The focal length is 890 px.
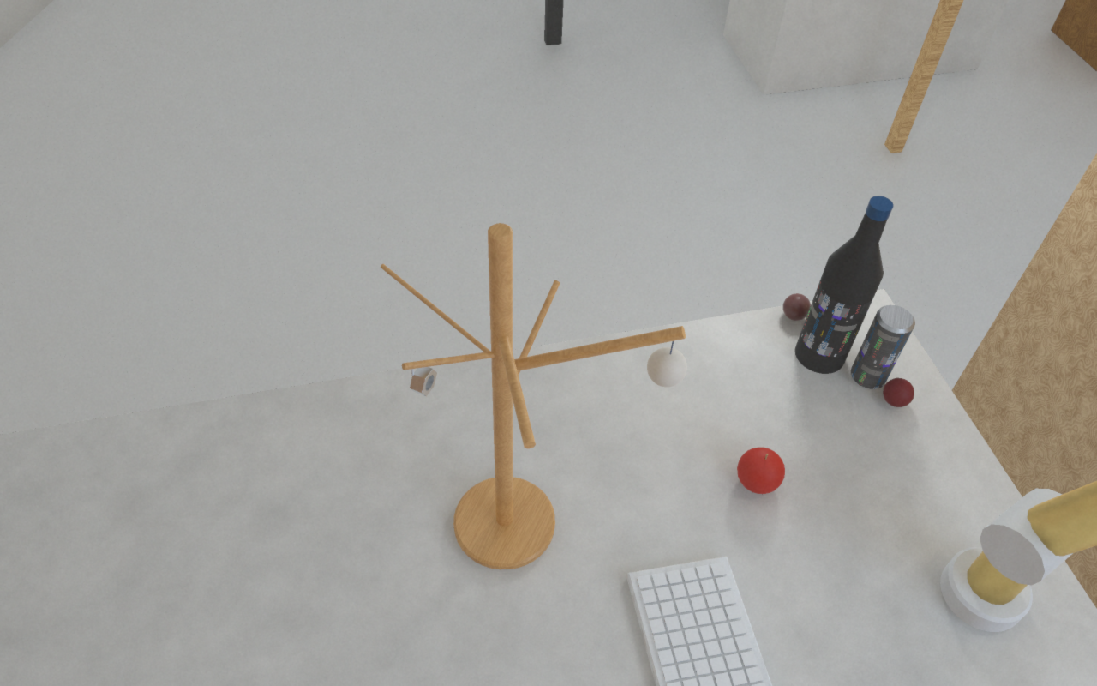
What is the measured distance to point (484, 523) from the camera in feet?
3.76

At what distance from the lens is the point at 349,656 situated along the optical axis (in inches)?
41.12

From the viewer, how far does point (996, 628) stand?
1.08m

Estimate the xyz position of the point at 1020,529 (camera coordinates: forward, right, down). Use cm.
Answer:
(96.6, 51.0, 20.2)

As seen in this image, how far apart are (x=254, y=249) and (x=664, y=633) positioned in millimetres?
1737

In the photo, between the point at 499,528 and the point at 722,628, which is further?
the point at 499,528

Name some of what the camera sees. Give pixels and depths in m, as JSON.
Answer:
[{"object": "can", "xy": [882, 346], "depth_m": 1.253}, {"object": "ball", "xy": [796, 306], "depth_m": 1.381}]

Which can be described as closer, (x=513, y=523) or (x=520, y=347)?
(x=513, y=523)

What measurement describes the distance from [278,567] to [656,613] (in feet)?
1.54

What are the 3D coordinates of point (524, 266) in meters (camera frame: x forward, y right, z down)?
(2.390, -0.063, -0.205)

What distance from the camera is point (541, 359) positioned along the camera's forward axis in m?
0.90

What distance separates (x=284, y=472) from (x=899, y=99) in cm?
250.6

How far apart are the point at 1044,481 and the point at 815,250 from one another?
102.6cm

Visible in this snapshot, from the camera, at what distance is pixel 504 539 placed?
113.3 cm

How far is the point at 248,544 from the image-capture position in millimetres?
1133

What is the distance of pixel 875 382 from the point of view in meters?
1.31

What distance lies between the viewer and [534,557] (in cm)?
112.1

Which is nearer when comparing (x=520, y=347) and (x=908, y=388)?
(x=908, y=388)
